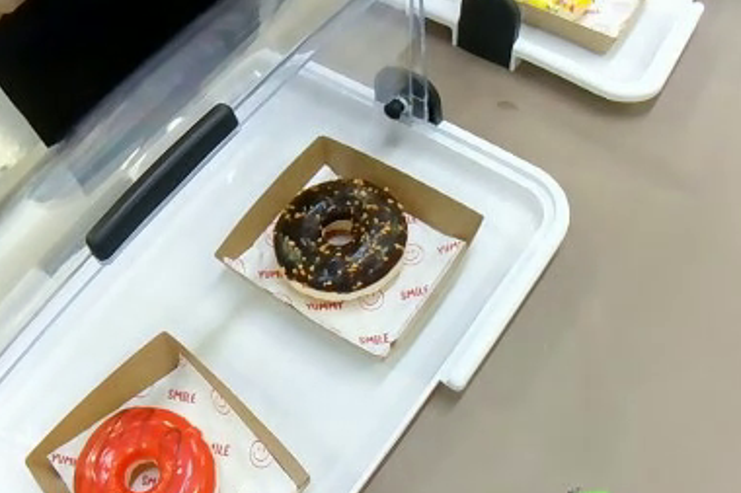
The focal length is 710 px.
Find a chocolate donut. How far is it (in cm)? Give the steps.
Location: (328, 267)
Opposite edges: (273, 239), (406, 239)
Size in the image = 406 - 273 = 133 px
True size ≈ 9.1 cm
Depth = focal length × true size / size in the image = 710 × 9.1 / 133 = 48.6 cm
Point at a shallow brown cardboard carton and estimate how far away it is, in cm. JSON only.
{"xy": [424, 199], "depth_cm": 50.6}
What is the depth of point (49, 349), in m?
0.485
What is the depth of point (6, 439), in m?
0.454
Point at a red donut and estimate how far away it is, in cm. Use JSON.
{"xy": [137, 437], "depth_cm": 42.2}
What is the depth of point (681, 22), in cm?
57.8
